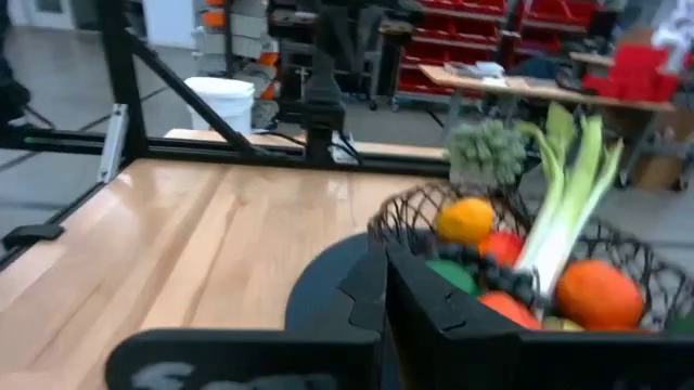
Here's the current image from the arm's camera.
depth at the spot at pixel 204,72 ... 2.564 metres
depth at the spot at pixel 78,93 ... 3.380 metres
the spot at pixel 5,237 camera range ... 0.447 metres
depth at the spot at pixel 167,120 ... 3.124 metres
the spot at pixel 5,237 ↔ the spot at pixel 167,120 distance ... 3.019 metres
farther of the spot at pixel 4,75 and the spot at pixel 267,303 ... the spot at pixel 4,75
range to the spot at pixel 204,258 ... 0.455 metres
